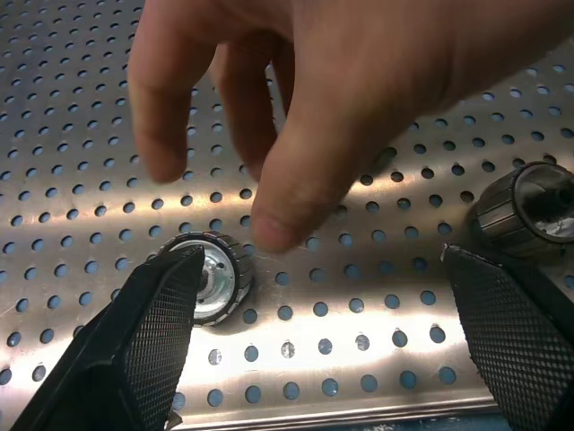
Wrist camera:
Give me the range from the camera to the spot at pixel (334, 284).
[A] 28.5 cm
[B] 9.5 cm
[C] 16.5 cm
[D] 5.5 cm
C
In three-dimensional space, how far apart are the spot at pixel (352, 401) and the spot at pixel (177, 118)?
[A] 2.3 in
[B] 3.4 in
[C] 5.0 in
C
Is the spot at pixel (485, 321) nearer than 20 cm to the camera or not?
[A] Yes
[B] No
A
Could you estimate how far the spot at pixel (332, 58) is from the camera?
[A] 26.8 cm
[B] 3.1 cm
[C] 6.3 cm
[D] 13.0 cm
C
